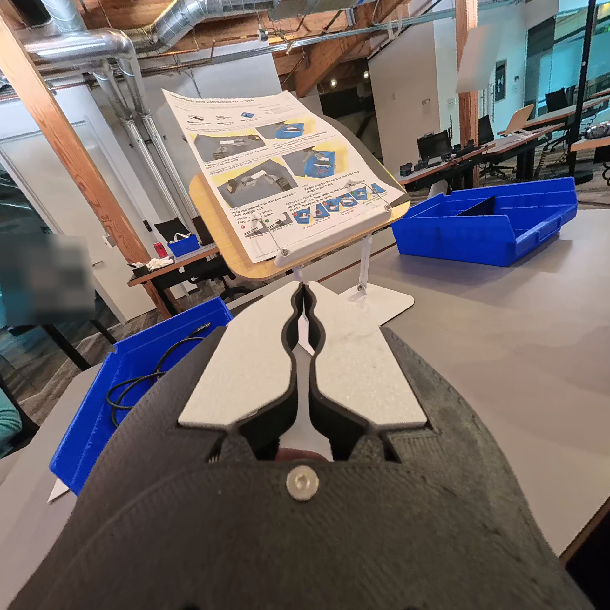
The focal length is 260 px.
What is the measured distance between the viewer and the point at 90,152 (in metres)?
3.110

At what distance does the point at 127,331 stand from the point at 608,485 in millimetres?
4101

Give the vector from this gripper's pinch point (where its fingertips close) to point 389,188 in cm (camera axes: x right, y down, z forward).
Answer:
(14.6, -19.1, 30.0)

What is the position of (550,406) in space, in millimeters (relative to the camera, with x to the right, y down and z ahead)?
(237, 98, 247)

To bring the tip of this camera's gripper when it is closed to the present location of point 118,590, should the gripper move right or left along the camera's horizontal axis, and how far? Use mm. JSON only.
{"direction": "left", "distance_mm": 27}

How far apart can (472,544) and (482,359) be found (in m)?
0.339

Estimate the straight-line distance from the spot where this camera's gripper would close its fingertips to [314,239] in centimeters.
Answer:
24.9

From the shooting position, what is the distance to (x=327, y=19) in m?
4.274

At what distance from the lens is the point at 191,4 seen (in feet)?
7.854

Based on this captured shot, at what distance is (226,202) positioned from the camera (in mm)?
410

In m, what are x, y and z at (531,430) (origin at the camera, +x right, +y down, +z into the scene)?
(0.208, 0.115, 0.235)

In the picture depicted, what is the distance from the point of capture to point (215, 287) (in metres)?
3.965

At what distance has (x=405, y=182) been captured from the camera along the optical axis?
2.250m

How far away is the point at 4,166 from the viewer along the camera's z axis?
9.286 ft

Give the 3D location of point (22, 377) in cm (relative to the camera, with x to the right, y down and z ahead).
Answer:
(-340.1, 87.4, 308.0)

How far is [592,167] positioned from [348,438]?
5.307 metres

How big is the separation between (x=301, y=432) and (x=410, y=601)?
0.292 metres

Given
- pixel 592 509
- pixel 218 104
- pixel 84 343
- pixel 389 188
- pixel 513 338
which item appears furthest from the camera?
pixel 84 343

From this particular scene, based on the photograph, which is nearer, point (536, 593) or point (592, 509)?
point (536, 593)

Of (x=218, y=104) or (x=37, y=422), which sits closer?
(x=218, y=104)

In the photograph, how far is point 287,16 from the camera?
2.861m

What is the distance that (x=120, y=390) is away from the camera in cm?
39.9

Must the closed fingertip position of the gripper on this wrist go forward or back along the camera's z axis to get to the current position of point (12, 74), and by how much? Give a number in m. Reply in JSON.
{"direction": "forward", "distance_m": 1.690}

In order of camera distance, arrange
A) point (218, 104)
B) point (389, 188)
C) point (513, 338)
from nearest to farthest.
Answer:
1. point (513, 338)
2. point (389, 188)
3. point (218, 104)

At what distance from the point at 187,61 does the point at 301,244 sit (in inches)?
187.15

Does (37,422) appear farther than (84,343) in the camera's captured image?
No

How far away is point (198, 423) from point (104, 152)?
435.7cm
